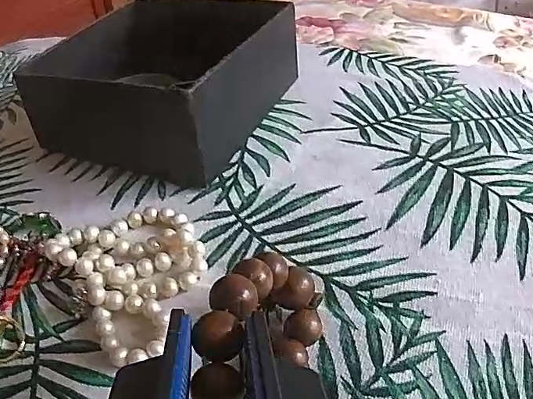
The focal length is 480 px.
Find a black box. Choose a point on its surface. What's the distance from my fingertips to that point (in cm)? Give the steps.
Where the fingertips would meet: at (221, 341), depth ~ 12.9 cm
Black box: at (161, 88), depth ~ 20.9 cm
Ahead = object depth - fingertip depth = 20.9 - 12.9 = 8.0 cm
Right of the fingertips ~ -2.6 cm
Down from the fingertips ~ -9.0 cm
Straight-line distance = sqrt(ahead**2 + right**2 + down**2) = sqrt(8.0**2 + (-2.6)**2 + (-9.0)**2) = 12.3 cm
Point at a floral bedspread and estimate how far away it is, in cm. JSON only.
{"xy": [530, 265], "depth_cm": 17.4}
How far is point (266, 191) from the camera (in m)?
0.234
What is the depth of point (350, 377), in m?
0.154
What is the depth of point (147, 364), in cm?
9.8
